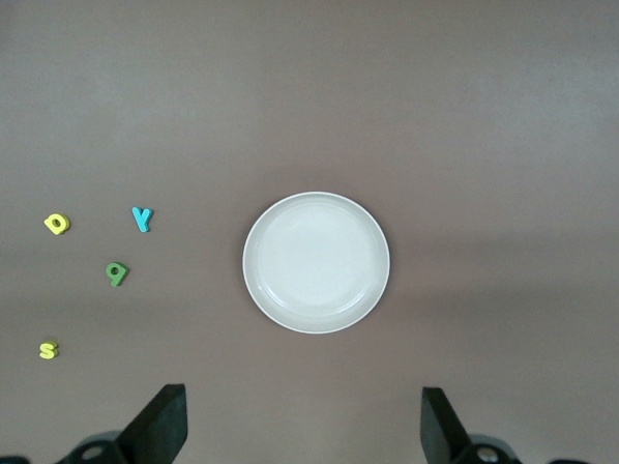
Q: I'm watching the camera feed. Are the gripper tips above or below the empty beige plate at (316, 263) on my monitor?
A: The gripper tips appear below the empty beige plate at (316, 263) in the camera image.
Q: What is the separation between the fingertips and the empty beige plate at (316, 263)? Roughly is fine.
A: 40 cm, roughly.
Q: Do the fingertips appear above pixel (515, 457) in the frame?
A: Yes.
